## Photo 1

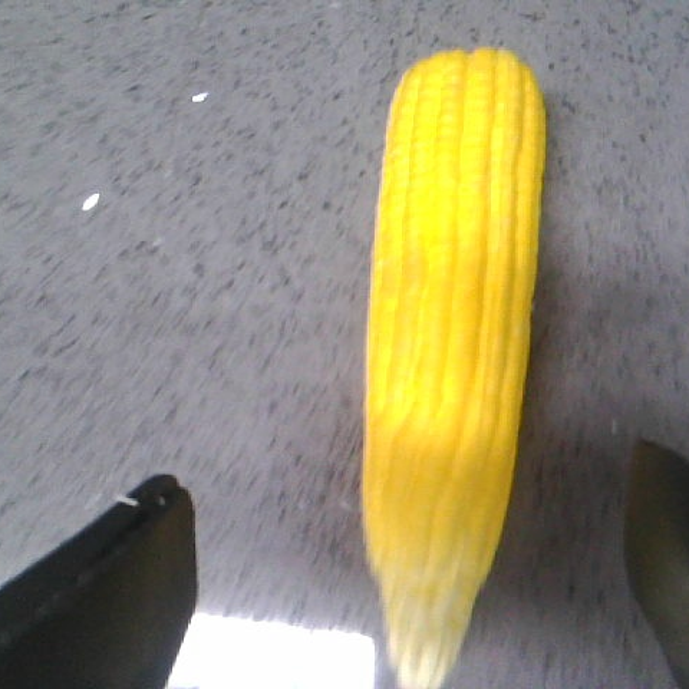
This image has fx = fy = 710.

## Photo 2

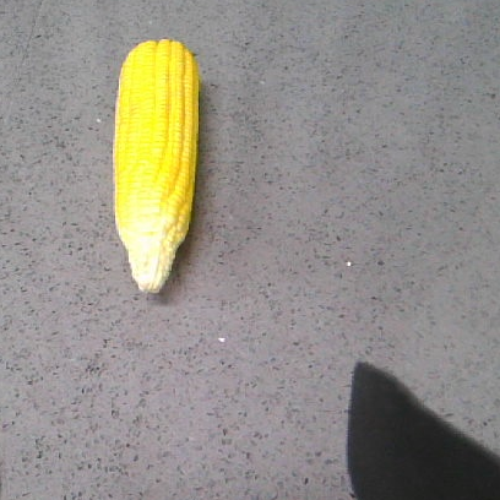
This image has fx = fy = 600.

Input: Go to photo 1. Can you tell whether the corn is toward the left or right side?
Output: right
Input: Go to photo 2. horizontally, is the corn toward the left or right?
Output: left
